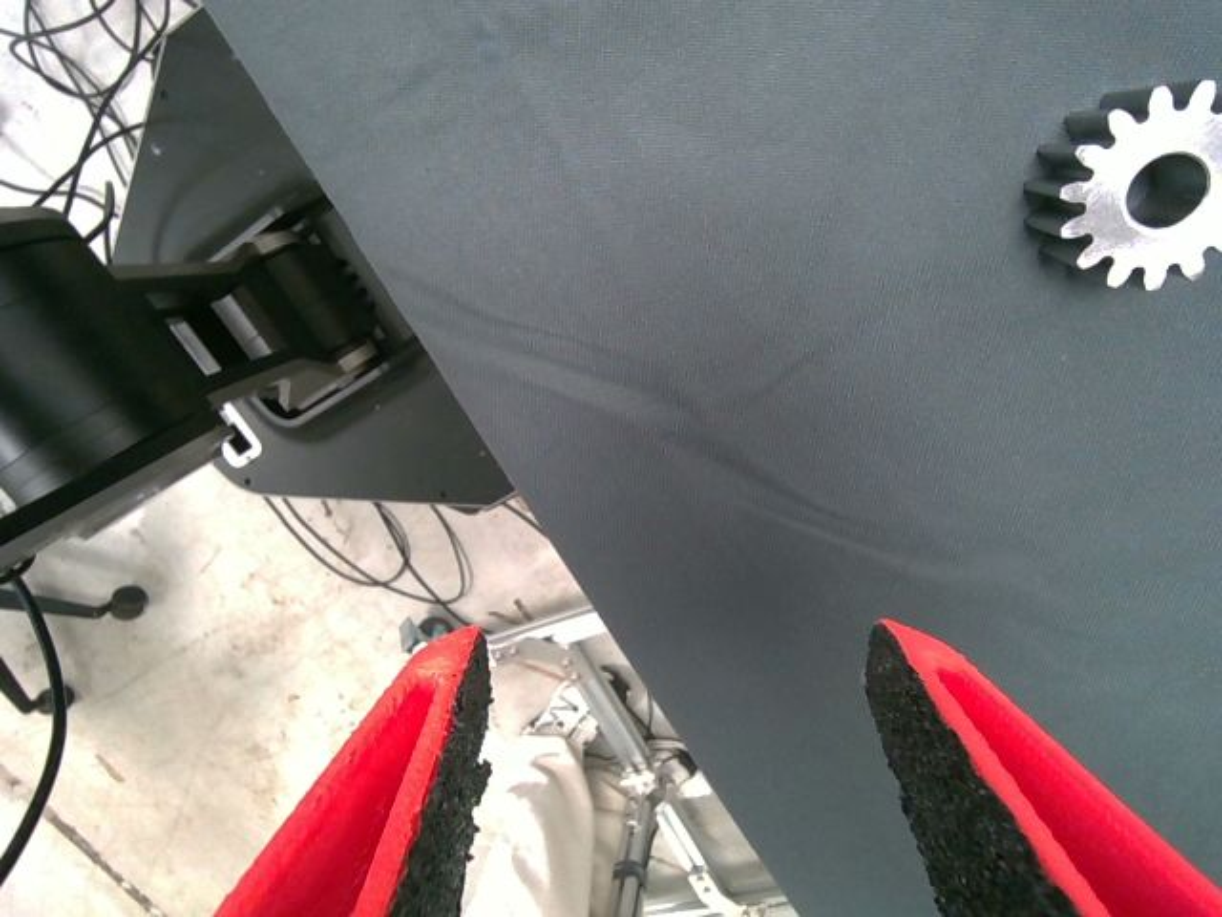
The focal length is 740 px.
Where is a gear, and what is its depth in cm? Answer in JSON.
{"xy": [1131, 191], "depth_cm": 16.2}
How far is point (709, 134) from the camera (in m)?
0.19
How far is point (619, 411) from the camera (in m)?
0.22
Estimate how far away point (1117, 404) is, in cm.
19.7
